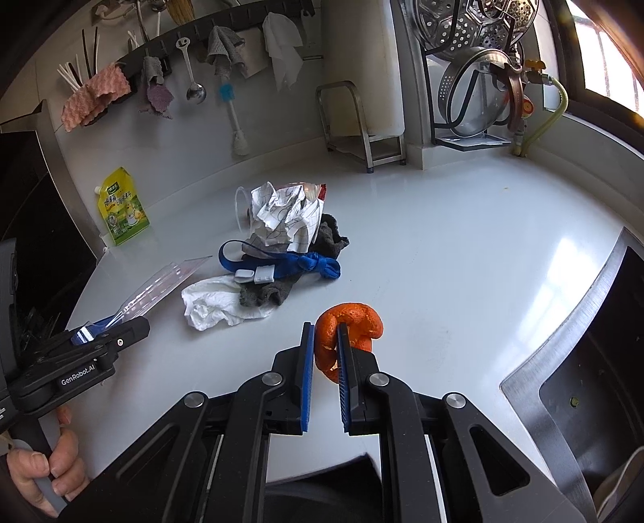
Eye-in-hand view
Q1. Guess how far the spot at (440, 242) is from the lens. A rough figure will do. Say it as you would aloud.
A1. twenty-four centimetres

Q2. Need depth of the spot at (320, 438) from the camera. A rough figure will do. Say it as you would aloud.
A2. thirteen centimetres

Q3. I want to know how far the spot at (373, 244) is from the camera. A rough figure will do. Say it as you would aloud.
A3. twenty-five centimetres

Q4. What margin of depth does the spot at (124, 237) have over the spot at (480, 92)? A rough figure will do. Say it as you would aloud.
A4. eighteen centimetres

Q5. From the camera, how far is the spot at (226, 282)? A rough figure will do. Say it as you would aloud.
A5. twenty-two centimetres

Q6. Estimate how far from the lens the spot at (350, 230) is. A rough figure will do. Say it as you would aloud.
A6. twenty-eight centimetres

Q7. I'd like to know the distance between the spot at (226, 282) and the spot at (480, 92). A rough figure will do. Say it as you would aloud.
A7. fifty-four centimetres

